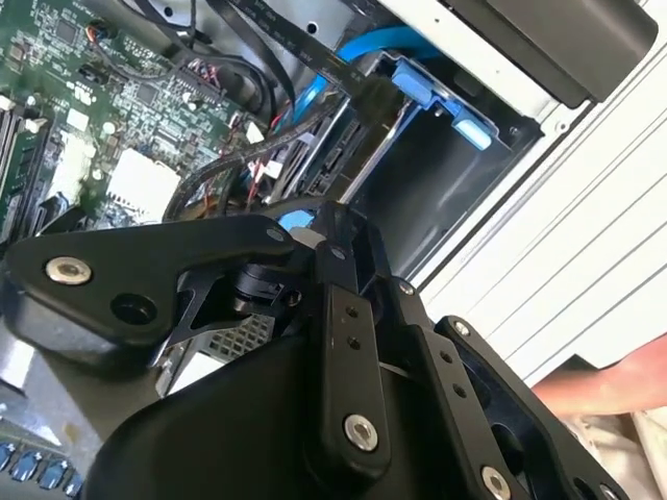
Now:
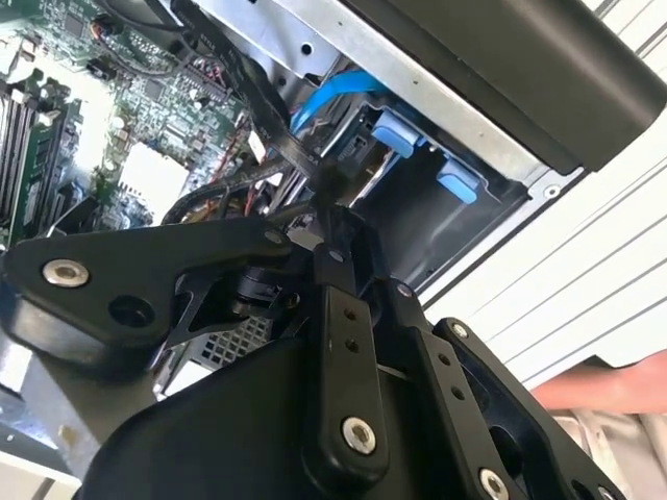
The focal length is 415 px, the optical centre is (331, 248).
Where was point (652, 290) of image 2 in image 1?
[631, 274]
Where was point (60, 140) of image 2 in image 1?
[45, 150]
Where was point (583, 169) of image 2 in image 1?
[589, 101]
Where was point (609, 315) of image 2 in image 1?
[594, 303]
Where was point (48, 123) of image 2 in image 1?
[34, 130]
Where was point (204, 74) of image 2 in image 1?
[199, 76]
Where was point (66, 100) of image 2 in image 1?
[53, 108]
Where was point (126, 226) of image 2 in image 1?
hidden
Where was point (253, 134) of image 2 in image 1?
[252, 126]
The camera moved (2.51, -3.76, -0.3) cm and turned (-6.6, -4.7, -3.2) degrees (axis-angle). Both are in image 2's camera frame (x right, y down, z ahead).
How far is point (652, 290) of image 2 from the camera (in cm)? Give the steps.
In image 1: (631, 274)
Lens distortion: small
With the camera's turn undone = (631, 274) rotated by (6.6, 4.7, 3.2) degrees = (684, 245)
Parallax in y = 245 − 290 = -45 px
Pixels from centre = 245 − 248 = -3 px
Depth = (focal length × move down − pixels from centre × move ahead) ÷ parallax = (415 × (-3.76) − (-3) × (-0.3)) ÷ (-45) = (-1560.4 − 0.9) ÷ (-45) = -1561.3 ÷ (-45) = 34.7 cm
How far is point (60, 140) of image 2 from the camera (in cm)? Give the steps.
In image 1: (45, 150)
Lens distortion: small
With the camera's turn undone = (45, 150) rotated by (6.6, 4.7, 3.2) degrees = (91, 89)
Parallax in y = 89 − 140 = -51 px
Pixels from centre = 89 − 248 = -159 px
Depth = (focal length × move down − pixels from centre × move ahead) ÷ parallax = (415 × (-3.76) − (-159) × (-0.3)) ÷ (-51) = (-1560.4 − 47.7) ÷ (-51) = -1608.1 ÷ (-51) = 31.5 cm
